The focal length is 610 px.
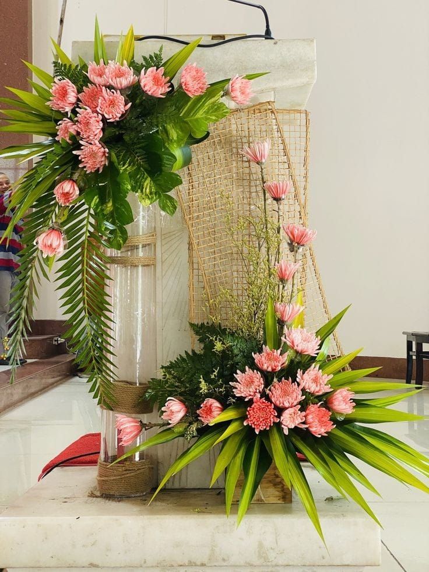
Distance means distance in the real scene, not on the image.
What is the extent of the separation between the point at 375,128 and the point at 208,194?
536cm

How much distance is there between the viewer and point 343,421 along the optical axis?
1.18 metres

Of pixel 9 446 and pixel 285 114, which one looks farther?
pixel 9 446

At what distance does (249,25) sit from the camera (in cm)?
643

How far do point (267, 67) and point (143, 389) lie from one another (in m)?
0.74

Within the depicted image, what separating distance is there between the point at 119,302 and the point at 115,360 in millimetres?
126

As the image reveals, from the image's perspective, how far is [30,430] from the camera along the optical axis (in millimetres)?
3320

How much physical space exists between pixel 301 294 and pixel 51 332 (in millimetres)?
5661

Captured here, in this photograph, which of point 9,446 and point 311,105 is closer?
point 9,446

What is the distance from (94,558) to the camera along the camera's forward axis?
114cm

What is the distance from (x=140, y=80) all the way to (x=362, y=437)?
779 mm

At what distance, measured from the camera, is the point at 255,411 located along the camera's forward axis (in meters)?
1.08

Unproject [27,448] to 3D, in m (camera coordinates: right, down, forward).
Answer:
(-0.88, 0.76, 2.86)

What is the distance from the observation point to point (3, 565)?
113 cm

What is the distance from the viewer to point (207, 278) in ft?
4.34

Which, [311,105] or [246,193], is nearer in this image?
[246,193]

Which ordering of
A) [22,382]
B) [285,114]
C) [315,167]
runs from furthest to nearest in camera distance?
[315,167] > [22,382] > [285,114]

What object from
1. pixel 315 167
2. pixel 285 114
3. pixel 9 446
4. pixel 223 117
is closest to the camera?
pixel 223 117

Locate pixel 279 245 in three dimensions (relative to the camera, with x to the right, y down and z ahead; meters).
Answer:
(0.13, -0.08, 1.26)

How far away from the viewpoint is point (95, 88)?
1.08 meters

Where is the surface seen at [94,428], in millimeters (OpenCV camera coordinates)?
(-646, 767, 3287)

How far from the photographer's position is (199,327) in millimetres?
1240

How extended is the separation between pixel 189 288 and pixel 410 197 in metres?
5.27
